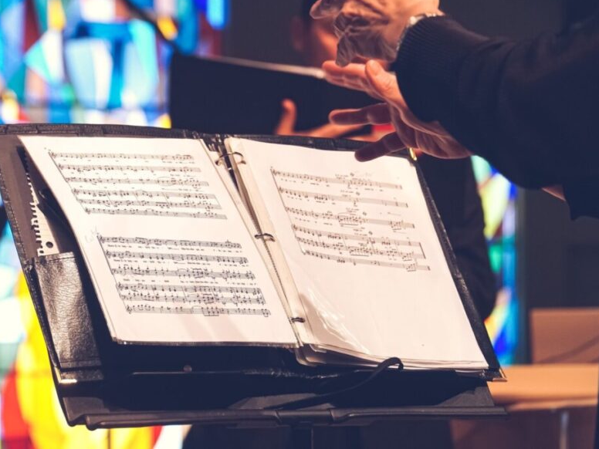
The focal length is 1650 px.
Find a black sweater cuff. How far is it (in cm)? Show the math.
Position in the image: (433, 65)
Endpoints: (420, 119), (445, 16)
Span in pixels = √((445 − 420)² + (119 − 16)²) = 106 px
Physical span ≈ 9.4 cm
Depth = focal length × physical span / span in pixels = 1650 × 9.4 / 106 = 146.3 cm
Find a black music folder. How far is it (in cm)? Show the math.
Position in the image: (235, 282)
Endpoints: (9, 219), (495, 357)
Span in pixels = √((495 − 9)² + (357 − 219)²) = 505 px
Physical span ≈ 50.4 cm
Depth = focal length × physical span / span in pixels = 1650 × 50.4 / 505 = 164.7 cm
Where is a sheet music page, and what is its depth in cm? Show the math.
Position in the image: (164, 241)
Endpoints: (47, 136), (263, 342)
Span in pixels = √((263 − 47)² + (342 − 136)²) = 298 px
Physical span ≈ 29.4 cm
Depth = focal length × physical span / span in pixels = 1650 × 29.4 / 298 = 162.8 cm
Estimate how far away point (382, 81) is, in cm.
164.9
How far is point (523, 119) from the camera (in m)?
1.402
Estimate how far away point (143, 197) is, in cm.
165.0
